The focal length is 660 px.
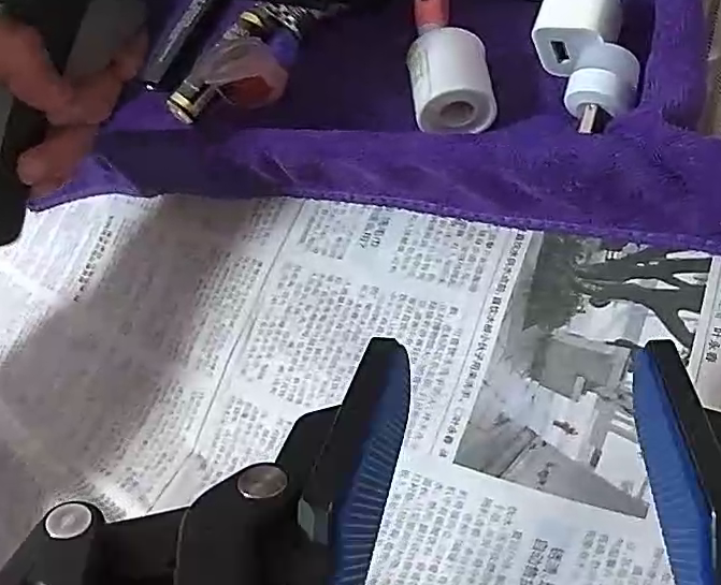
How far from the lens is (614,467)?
17.3 cm

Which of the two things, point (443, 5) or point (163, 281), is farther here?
point (163, 281)

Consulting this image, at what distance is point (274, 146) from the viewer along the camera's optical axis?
233mm

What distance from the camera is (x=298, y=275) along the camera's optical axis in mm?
253

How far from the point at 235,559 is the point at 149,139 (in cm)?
23.6

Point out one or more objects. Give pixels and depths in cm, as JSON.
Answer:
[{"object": "flat printed newspaper", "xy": [399, 534], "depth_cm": 19.4}]

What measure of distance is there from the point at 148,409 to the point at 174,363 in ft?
0.073

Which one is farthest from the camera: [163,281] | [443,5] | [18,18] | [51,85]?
[163,281]

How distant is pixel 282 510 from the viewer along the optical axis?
8.2 cm

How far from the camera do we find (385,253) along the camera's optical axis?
0.237 meters

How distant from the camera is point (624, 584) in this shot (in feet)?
0.517

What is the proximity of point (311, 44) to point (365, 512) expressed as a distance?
0.834ft

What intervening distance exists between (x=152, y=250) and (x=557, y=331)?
192 millimetres

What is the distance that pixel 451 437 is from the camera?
0.200 metres

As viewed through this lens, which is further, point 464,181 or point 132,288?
point 132,288

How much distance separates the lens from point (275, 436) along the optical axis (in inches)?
9.05

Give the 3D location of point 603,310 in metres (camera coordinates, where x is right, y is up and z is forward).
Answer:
(0.073, -0.007, 0.190)

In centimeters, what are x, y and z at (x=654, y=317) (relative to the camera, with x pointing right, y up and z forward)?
(8.6, -0.9, 18.1)
